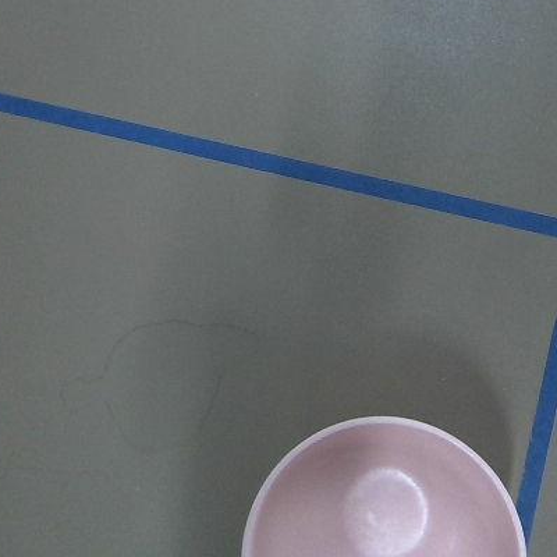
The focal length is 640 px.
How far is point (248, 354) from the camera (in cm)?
34.1
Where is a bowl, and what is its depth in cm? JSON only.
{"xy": [372, 486], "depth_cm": 33.1}
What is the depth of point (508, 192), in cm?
34.1
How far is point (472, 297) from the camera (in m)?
0.338
